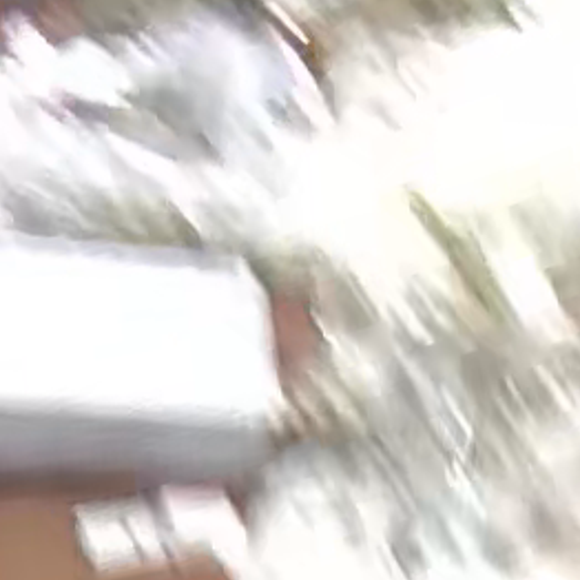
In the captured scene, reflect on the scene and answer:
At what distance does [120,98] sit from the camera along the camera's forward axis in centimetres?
69.9

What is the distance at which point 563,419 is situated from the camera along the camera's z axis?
1.556 feet

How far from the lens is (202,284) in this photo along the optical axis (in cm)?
58.7

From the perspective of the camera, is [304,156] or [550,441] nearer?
[550,441]

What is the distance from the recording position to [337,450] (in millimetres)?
530

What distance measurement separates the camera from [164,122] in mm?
710

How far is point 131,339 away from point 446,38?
305 millimetres

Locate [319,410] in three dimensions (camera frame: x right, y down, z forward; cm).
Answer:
(1.2, 4.7, 53.3)

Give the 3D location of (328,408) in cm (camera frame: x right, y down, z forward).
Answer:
(1.5, 4.6, 53.3)

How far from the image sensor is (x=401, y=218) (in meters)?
0.765

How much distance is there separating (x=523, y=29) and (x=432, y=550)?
0.388 m

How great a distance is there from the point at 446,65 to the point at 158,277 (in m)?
0.273

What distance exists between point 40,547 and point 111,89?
282 millimetres

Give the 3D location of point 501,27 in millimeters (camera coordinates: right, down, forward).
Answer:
(119, -148, 783)

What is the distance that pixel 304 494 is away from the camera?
0.526 metres

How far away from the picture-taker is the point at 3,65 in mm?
660

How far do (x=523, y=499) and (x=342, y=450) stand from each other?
8.4 cm

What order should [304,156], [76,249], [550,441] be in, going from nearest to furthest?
[550,441] → [76,249] → [304,156]

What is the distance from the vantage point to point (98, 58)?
720 millimetres

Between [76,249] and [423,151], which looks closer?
[76,249]

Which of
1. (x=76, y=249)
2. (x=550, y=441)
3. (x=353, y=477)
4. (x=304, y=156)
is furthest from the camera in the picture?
(x=304, y=156)

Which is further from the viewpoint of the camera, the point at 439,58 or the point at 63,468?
the point at 439,58

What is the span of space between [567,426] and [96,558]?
0.574ft
